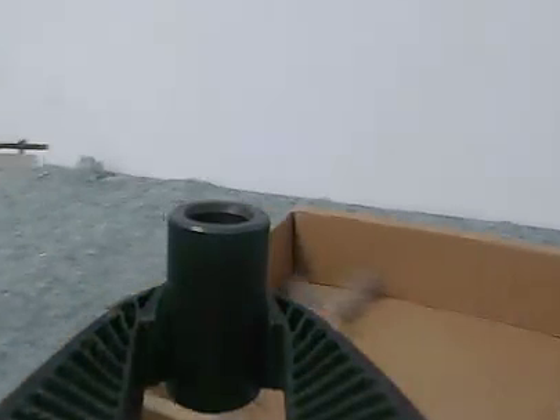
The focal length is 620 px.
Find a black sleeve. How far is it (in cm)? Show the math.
Position in the image: (217, 288)
Endpoints: (157, 308), (269, 304)
Size in pixels = √((269 − 157)² + (308 − 304)²) = 112 px
True size ≈ 2.1 cm
Distance = focal length × true size ÷ size in pixels = 620 × 2.1 ÷ 112 = 11.6 cm
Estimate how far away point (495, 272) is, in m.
0.280
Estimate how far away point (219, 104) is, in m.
0.466
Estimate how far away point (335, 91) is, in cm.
42.2
